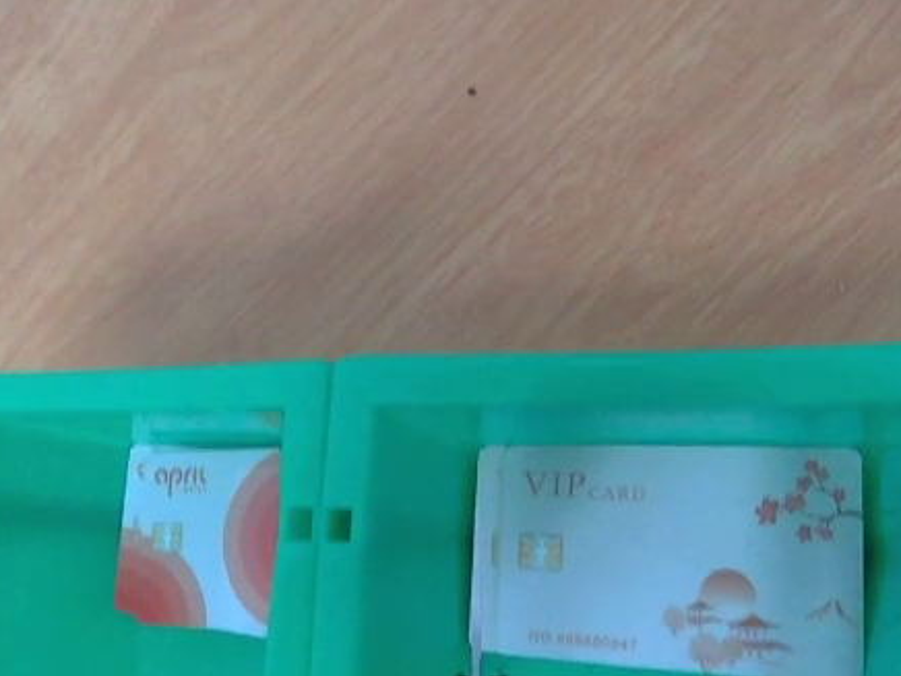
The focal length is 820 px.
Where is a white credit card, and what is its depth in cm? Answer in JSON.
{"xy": [680, 559], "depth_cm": 19.4}
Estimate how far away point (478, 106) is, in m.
0.258
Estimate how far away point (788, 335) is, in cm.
21.7
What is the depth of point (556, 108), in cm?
24.9
